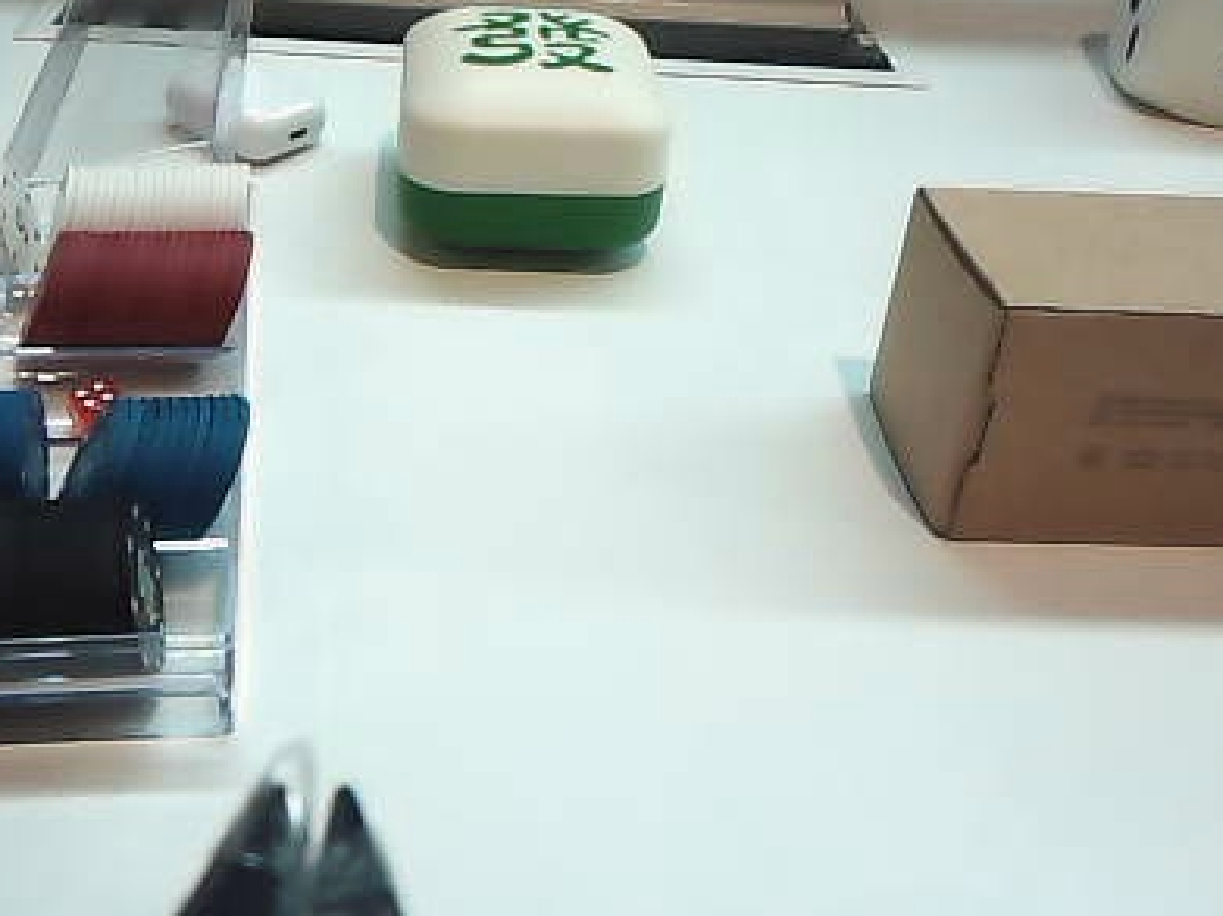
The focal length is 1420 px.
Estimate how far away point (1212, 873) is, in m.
0.273
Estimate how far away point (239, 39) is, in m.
0.563
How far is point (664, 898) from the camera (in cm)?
26.3
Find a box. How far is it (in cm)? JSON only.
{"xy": [1111, 367], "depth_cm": 33.1}
